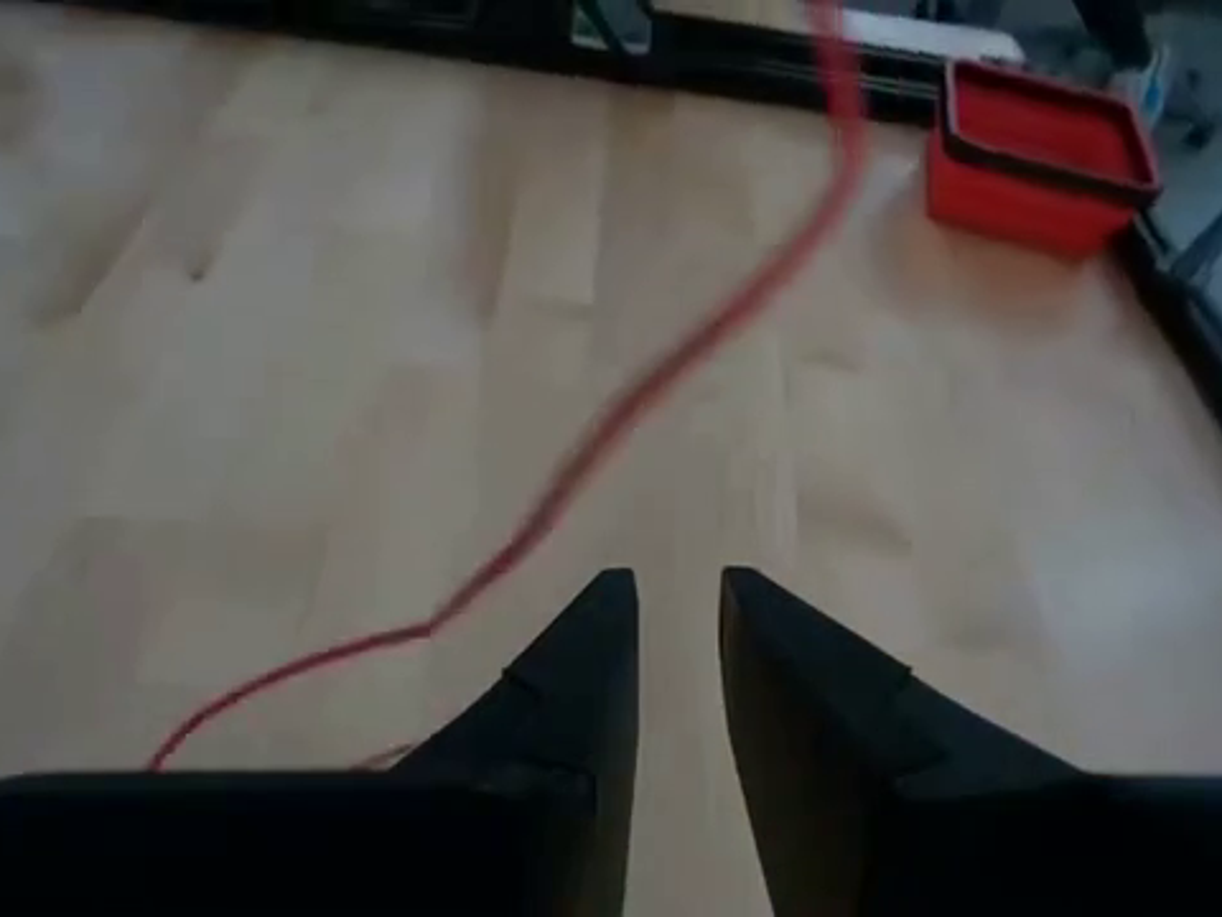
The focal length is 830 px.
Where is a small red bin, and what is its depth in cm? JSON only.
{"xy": [1042, 174], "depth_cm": 42.3}
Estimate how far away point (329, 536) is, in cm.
28.4
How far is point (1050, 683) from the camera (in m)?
0.281
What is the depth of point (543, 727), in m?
0.063
